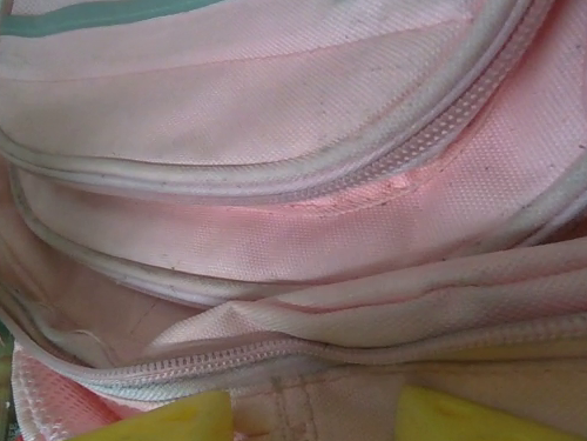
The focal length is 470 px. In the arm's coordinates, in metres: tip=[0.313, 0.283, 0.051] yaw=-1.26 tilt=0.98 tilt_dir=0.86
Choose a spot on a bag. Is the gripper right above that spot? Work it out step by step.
Bag: at (284, 97)
Going straight down, the gripper lands at: (328, 413)
Error right in the picture ≈ 0.002 m
Error up in the picture ≈ 0.066 m
Picture right, in the arm's axes = (cos(yaw), sin(yaw)) = (cos(-1.26), sin(-1.26)) = (0.306, -0.952)
Picture up, in the arm's axes = (-sin(yaw), cos(yaw)) = (0.952, 0.306)
Move = error right × picture right + error up × picture up = 0.002 × (0.306, -0.952) + 0.066 × (0.952, 0.306) = (0.063, 0.018) m
Goal = tip + move = (0.313, 0.283) + (0.063, 0.018) = (0.376, 0.301) m
Length of the move = √(0.063² + 0.018²) = 0.066 m
Lined up (within 0.02 m)? 0.066 ≥ 0.02, so no
